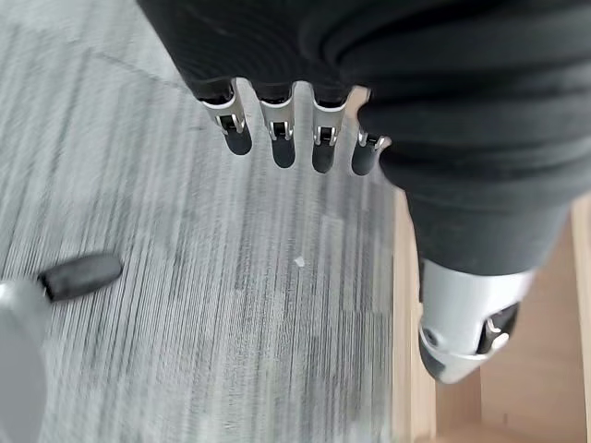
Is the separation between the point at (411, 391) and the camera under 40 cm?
no
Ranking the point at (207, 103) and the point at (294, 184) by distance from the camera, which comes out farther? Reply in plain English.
Between the point at (294, 184) and the point at (207, 103), the one that lies farther from the camera is the point at (294, 184).
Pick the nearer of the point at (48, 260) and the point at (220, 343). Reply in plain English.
The point at (48, 260) and the point at (220, 343) differ in depth, and the closer of them is the point at (48, 260).
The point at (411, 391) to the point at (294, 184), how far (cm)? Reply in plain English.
The vector from the point at (411, 391) to the point at (294, 184) has a length of 61.7 cm.
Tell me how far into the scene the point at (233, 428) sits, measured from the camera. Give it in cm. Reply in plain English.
Along the camera's viewing axis, the point at (233, 428) is 58.1 cm out.
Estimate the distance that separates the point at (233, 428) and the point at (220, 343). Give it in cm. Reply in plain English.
The point at (233, 428) and the point at (220, 343) sit about 16.9 cm from each other.
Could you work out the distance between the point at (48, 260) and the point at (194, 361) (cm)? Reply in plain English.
The 3D distance between the point at (48, 260) and the point at (194, 361) comes to 30.1 cm.
